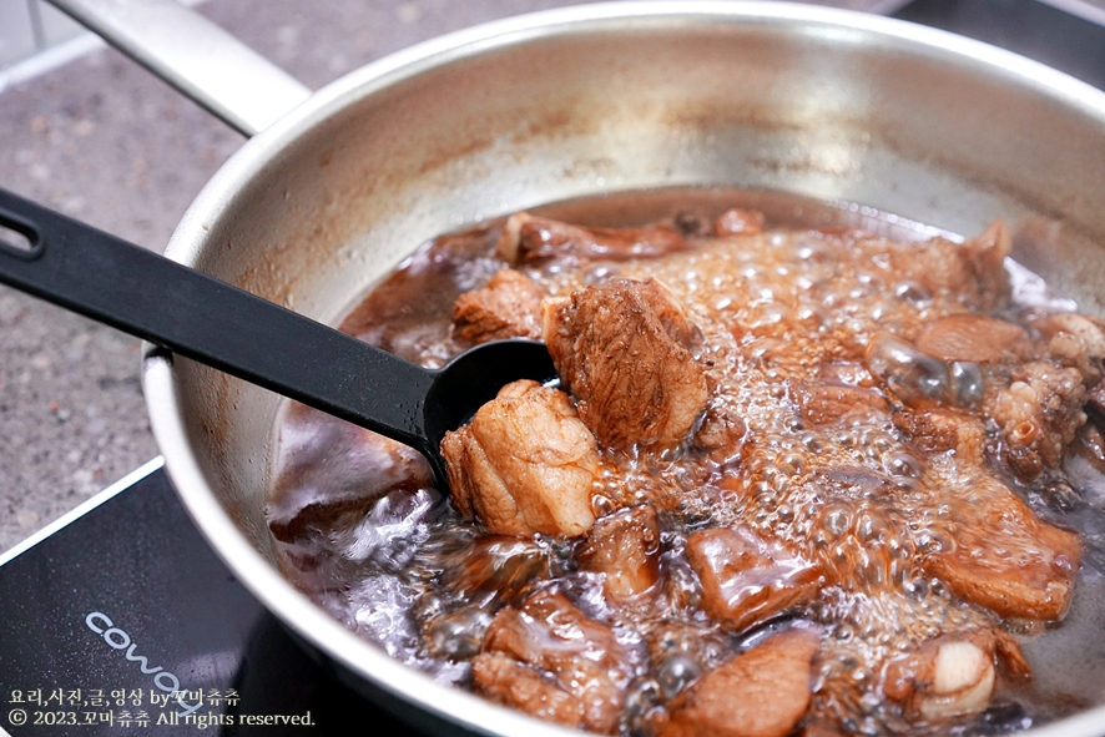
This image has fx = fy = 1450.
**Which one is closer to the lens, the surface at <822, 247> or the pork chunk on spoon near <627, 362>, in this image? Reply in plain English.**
The nearer one is the pork chunk on spoon near <627, 362>.

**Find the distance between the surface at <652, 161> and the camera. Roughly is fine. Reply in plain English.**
That's 48 centimeters.

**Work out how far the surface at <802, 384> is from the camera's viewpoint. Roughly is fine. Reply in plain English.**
39 centimeters.

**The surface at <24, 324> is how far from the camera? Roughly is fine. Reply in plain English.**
The camera is 45 centimeters from the surface at <24, 324>.

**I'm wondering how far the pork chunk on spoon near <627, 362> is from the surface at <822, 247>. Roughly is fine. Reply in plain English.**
About 11 centimeters.

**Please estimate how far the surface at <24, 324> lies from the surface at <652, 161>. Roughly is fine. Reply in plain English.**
My estimate is 21 centimeters.

